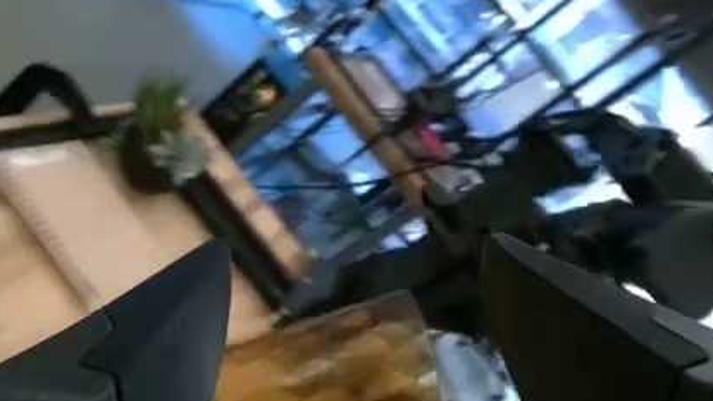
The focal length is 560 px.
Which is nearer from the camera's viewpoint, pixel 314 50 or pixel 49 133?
pixel 49 133

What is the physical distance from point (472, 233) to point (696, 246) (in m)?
0.139

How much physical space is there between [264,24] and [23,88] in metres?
4.248

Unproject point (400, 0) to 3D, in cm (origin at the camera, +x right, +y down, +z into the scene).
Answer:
(33.3, -155.7, 430.1)

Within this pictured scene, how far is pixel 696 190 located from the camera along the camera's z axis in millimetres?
427

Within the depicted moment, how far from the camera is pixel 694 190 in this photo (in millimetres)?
427

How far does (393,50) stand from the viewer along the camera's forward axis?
14.436ft

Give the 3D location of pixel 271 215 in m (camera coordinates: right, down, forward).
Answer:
(-0.139, 0.024, 0.894)

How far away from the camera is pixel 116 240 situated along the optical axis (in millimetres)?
556

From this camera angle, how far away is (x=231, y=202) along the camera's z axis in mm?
781

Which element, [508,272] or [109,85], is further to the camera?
[109,85]

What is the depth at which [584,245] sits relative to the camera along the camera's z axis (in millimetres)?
418

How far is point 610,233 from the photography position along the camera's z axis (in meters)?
0.404

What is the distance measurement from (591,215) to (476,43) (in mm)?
4169

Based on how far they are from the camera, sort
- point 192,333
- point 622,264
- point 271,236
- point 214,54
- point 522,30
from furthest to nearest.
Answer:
point 522,30, point 214,54, point 271,236, point 622,264, point 192,333

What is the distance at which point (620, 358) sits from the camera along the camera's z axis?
0.071 metres

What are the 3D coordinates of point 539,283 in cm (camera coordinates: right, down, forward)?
(2.7, 1.2, 8.7)

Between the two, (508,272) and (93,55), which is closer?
(508,272)

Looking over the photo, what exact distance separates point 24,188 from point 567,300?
1.747 feet

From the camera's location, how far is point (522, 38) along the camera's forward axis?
436.1cm

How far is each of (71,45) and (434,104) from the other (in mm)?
1599

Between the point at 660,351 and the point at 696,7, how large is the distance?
16.579ft

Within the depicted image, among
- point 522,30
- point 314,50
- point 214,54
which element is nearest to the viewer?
point 314,50
